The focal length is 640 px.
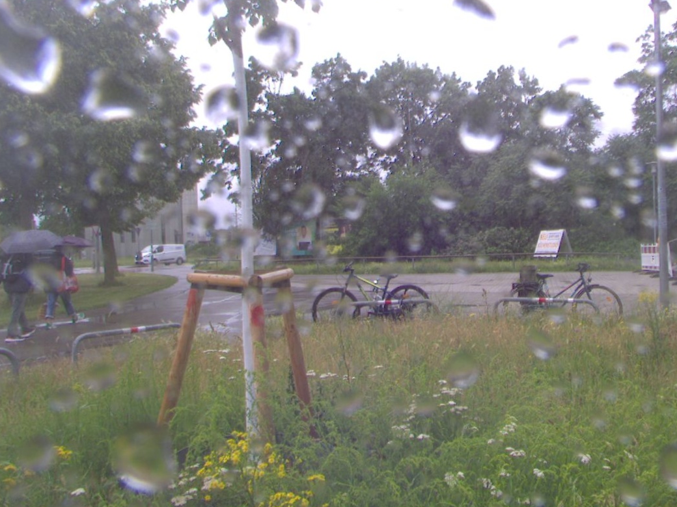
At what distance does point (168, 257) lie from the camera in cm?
6364

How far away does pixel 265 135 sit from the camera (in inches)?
2002

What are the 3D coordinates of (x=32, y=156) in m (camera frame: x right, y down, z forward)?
(-8.22, -2.53, 18.58)

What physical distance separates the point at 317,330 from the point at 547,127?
37.4 meters

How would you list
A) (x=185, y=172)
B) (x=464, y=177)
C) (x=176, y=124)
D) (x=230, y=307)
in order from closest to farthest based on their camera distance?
(x=230, y=307) < (x=176, y=124) < (x=185, y=172) < (x=464, y=177)

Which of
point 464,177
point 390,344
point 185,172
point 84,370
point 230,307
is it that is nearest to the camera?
point 84,370

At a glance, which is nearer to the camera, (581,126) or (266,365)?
(266,365)

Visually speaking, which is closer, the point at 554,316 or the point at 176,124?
the point at 554,316

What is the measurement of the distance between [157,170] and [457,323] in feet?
67.4

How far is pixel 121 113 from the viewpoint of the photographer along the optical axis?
59.1 ft

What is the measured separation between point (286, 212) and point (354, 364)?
4486cm

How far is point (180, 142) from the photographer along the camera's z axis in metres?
27.5

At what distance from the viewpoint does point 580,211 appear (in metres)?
39.5

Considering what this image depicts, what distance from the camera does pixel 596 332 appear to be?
7575 millimetres

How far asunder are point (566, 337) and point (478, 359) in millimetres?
1687

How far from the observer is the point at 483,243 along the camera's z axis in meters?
39.9

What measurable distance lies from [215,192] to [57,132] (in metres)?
34.3

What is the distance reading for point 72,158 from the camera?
669 inches

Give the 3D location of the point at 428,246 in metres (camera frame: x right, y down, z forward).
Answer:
(6.08, -0.48, 42.51)

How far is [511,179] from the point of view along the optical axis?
41033 millimetres

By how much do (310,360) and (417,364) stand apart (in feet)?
3.42

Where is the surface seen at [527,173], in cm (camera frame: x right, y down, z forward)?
(1241, -505, 4077)
